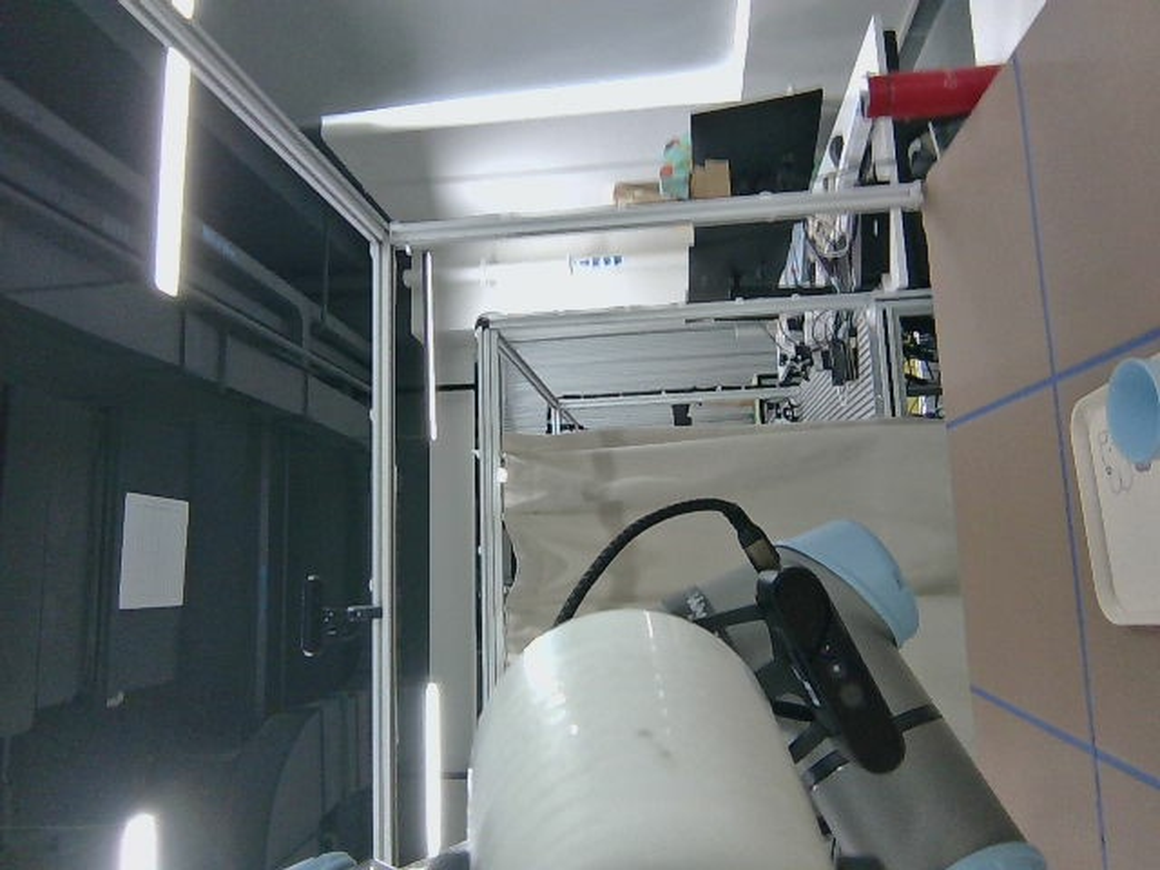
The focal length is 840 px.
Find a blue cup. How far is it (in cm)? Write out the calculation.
Pixel: (1133, 388)
Endpoints: (1133, 359), (1133, 463)
Size in pixels = 463 - 359 = 104 px
True size ~ 7.7 cm
Distance = focal length * true size / size in pixels = 840 * 7.7 / 104 = 62.2 cm
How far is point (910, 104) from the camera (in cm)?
121.4
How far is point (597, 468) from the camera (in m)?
1.969
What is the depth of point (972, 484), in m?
1.213
